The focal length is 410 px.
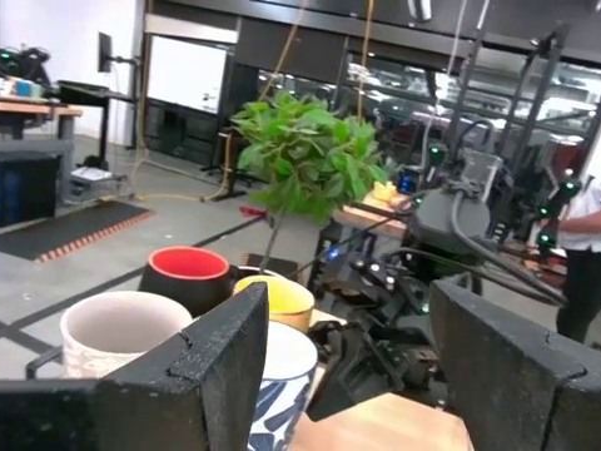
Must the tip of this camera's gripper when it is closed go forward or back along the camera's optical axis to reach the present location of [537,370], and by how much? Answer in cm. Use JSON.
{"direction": "back", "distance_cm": 4.8}

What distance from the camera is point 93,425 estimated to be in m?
0.036

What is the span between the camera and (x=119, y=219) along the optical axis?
3.851 meters

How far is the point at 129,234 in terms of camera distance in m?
3.588

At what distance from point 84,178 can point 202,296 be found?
14.576ft

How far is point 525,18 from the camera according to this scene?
4.025 m

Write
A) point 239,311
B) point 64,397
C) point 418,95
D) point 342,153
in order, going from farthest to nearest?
point 418,95 > point 342,153 > point 239,311 > point 64,397

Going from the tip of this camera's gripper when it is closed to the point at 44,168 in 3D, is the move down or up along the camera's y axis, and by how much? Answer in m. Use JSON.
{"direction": "up", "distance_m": 0.485}

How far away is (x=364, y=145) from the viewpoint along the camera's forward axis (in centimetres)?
61.2

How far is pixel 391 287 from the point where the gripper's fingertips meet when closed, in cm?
25.6

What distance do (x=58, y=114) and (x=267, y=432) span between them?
13.165 ft

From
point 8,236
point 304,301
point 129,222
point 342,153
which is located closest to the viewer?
point 304,301

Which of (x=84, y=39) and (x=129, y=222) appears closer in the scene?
(x=129, y=222)

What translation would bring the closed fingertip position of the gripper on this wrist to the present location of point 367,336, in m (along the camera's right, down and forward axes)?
(0.042, 0.072, 0.224)

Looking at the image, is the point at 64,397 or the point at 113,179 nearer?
the point at 64,397

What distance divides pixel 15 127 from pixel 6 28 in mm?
2007

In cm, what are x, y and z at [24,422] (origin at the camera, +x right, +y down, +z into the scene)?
(-2.4, 1.7, 3.6)

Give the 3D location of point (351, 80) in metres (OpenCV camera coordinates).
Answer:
(0.555, -1.575, 4.408)

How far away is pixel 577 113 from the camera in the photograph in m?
4.006

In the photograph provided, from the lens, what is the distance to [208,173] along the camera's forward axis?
586.5 cm

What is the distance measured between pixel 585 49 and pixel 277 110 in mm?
4685

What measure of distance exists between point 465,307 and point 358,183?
0.526 metres

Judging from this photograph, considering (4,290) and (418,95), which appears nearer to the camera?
(4,290)

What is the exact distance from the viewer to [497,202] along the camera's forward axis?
1.173ft

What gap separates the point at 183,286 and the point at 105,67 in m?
4.934

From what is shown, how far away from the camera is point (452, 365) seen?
0.090 m

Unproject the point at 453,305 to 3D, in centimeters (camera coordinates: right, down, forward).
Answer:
(3.4, 1.7, 8.8)
